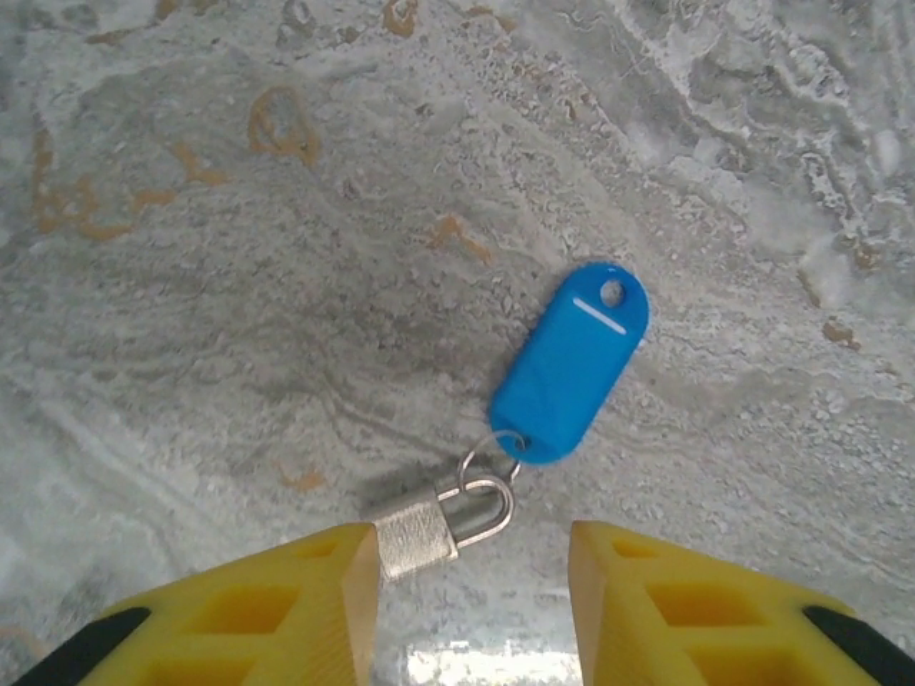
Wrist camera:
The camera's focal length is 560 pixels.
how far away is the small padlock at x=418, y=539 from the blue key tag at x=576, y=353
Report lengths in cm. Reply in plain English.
About 5.4 cm apart.
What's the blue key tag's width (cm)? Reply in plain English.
Something like 2.2 cm.
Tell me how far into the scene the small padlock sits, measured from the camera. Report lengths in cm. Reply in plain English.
12.2 cm or so.
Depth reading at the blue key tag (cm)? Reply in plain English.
Close to 12.6 cm.
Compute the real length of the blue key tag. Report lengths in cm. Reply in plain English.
I'd put the blue key tag at 4.9 cm.
